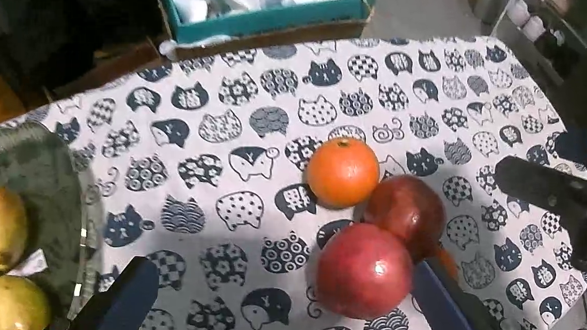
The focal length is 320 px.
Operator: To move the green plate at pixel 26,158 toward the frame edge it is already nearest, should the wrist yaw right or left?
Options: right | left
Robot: right
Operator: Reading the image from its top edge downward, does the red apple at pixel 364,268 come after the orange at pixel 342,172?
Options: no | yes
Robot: yes
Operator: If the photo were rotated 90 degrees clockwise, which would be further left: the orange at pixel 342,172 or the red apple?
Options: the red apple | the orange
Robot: the red apple
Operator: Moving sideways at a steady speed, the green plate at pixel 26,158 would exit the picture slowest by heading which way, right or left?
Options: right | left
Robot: right
